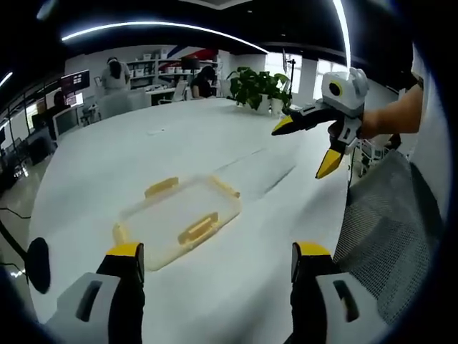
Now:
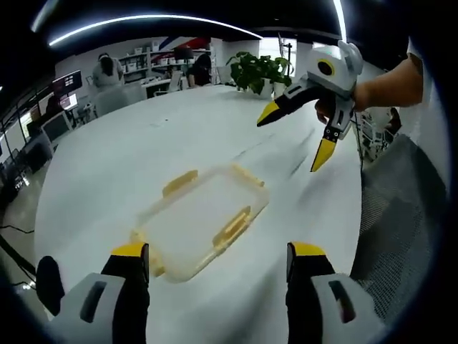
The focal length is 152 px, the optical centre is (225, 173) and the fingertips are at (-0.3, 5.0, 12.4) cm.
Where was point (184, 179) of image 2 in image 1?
[165, 184]
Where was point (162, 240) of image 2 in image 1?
[140, 235]
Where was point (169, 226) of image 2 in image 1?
[147, 224]
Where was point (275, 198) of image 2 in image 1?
[248, 209]
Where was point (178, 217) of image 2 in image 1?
[156, 217]
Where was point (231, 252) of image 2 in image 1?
[197, 252]
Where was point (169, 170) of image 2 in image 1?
[157, 175]
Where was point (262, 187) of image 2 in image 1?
[238, 197]
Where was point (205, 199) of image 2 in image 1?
[182, 204]
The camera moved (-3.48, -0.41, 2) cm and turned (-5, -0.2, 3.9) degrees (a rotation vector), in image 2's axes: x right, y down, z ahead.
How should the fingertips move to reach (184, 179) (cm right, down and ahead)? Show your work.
Match in image 1: (165, 184)
Lens distortion: too large to triangulate
Depth ~ 20.9 cm
Right of the camera ~ -5.8 cm
Down from the camera ~ 0.8 cm
Offset = (right, down, depth) - fingertips = (-5.8, 0.8, 20.9) - (-0.3, 5.0, 12.4) = (-5.5, -4.2, 8.5) cm
Would the fingertips close on that exact spot? no
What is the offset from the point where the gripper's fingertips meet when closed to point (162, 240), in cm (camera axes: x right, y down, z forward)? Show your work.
Match in image 1: (140, 235)
Lens distortion: too large to triangulate
Depth ~ 16.0 cm
Right of the camera ~ -7.7 cm
Down from the camera ~ 8.1 cm
Offset = (right, down, depth) - fingertips = (-7.7, 8.1, 16.0) - (-0.3, 5.0, 12.4) = (-7.4, 3.1, 3.6) cm
Would the fingertips close on that exact spot? no
